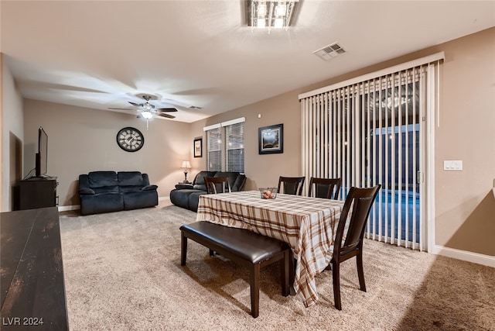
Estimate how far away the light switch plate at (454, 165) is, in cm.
262.3
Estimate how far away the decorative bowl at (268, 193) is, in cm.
249.4
